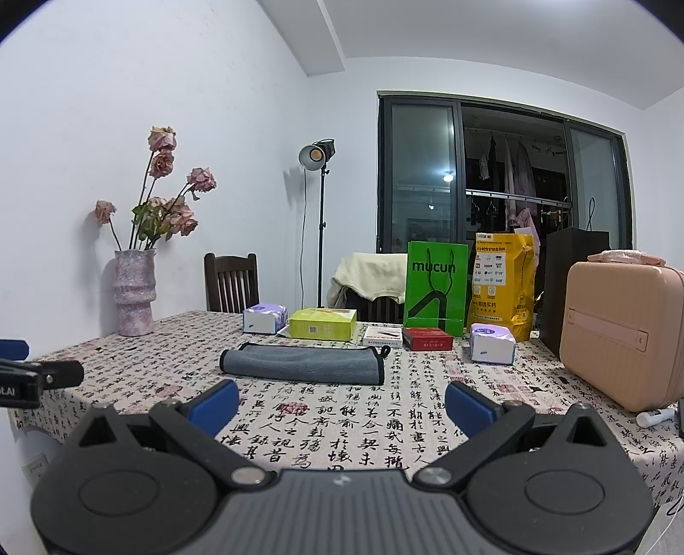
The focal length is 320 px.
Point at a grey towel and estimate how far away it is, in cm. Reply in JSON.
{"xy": [319, 365], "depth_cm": 51.3}
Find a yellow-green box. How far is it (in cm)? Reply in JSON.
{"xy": [331, 324], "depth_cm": 77.5}
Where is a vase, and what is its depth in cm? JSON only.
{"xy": [134, 270], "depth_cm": 68.2}
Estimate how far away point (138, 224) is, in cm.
66.4
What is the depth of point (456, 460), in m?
0.06
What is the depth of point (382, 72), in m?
2.00
